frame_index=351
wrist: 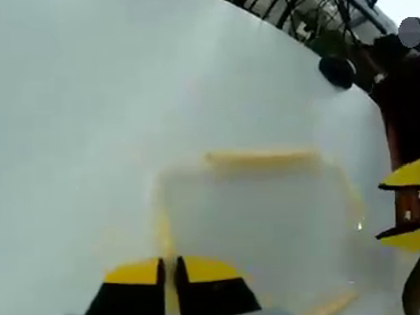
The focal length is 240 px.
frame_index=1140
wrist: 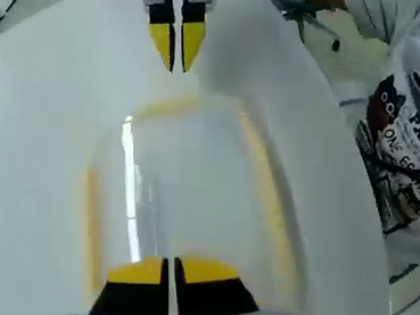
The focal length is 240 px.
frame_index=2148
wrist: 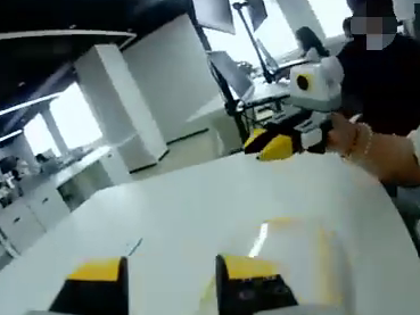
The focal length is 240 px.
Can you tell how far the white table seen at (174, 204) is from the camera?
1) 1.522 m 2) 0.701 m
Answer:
2
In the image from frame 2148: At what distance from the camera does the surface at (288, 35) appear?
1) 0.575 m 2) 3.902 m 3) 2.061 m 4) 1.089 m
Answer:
2
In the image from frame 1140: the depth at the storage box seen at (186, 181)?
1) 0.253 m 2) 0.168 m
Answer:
1
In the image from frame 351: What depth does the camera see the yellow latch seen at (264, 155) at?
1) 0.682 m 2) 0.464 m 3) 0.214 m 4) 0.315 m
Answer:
3
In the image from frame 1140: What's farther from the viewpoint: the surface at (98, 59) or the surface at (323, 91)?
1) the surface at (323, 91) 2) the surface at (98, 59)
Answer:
2
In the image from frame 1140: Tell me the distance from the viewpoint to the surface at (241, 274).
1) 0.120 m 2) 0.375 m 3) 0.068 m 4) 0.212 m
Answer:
4
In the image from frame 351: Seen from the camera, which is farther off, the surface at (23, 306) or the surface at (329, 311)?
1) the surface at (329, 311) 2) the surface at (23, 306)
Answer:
1
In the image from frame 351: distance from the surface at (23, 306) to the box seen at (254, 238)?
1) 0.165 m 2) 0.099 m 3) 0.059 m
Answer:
1
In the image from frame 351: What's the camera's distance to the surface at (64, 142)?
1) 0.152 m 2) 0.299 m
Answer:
1
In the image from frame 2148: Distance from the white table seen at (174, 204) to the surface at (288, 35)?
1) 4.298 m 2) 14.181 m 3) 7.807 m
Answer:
1
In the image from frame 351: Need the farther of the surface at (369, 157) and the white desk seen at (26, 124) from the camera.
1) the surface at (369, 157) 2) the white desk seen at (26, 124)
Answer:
1
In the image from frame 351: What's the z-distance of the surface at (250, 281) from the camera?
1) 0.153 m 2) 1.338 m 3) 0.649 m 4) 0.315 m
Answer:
1
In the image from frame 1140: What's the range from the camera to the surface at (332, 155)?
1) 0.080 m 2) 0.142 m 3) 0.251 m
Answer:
3
